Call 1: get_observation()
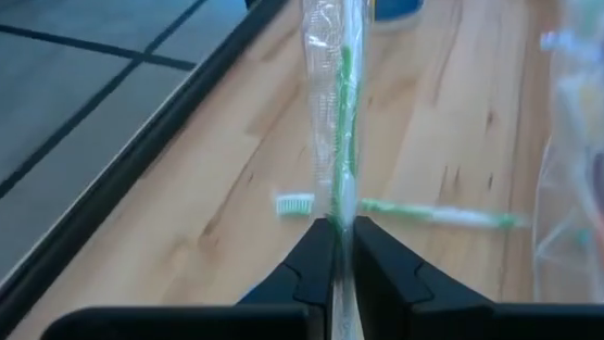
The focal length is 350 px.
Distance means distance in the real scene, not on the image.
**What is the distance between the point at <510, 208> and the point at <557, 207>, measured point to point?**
approximately 3.6 cm

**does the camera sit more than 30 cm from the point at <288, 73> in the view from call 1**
yep

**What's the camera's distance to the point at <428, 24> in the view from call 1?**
approximately 44.1 cm

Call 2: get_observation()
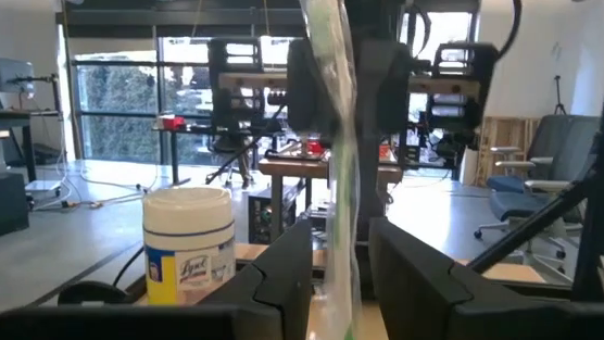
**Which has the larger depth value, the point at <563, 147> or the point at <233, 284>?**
the point at <563, 147>

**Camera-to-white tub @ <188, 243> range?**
approximately 39.3 cm

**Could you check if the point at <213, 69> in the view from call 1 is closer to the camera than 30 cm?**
nope

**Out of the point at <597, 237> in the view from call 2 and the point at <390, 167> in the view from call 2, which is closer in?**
the point at <597, 237> in the view from call 2

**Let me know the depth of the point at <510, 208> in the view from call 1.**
approximately 27.7 cm

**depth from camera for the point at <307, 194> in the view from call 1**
approximately 31.0 cm

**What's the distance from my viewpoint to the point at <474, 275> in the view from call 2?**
approximately 6.7 cm

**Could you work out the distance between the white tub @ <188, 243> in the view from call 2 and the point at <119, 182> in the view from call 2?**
approximately 460.2 cm

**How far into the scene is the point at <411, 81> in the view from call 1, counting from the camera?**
approximately 38.2 cm

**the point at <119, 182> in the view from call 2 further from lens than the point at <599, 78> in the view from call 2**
yep

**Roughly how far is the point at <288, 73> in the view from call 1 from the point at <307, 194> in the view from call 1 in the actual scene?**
approximately 17.4 cm

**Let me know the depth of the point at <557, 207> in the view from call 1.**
approximately 27.2 cm

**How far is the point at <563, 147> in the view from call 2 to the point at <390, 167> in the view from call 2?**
approximately 139.1 cm

